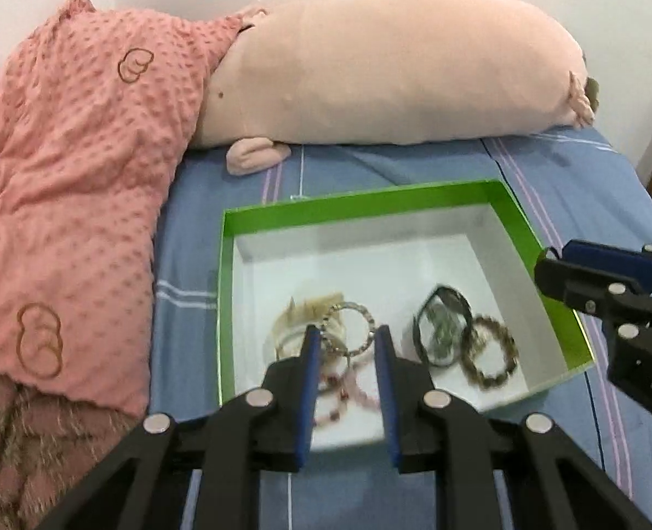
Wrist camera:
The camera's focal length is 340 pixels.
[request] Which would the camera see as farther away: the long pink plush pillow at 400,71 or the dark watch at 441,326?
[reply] long pink plush pillow
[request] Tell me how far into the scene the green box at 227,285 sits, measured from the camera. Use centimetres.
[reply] 26.8
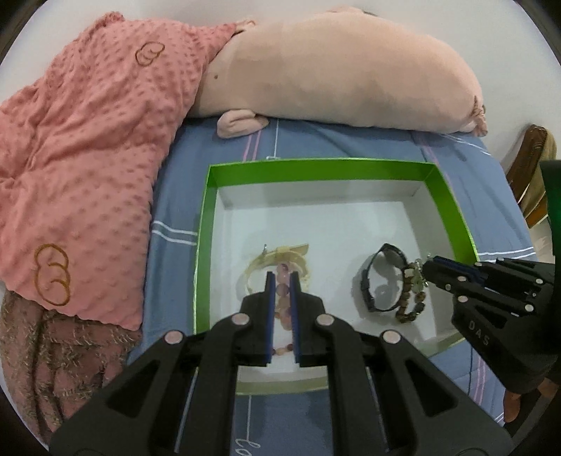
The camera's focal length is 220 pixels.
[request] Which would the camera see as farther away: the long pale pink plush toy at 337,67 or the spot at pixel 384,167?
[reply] long pale pink plush toy at 337,67
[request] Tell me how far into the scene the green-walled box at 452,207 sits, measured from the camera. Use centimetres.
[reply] 19.4
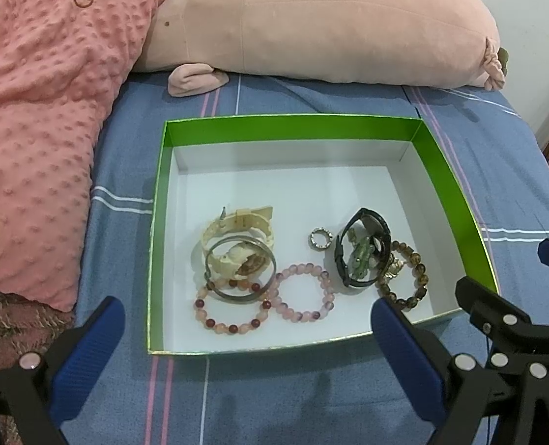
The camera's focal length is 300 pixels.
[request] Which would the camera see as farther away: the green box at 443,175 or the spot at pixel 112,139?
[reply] spot at pixel 112,139
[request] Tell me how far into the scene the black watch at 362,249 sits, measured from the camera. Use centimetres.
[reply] 27.7
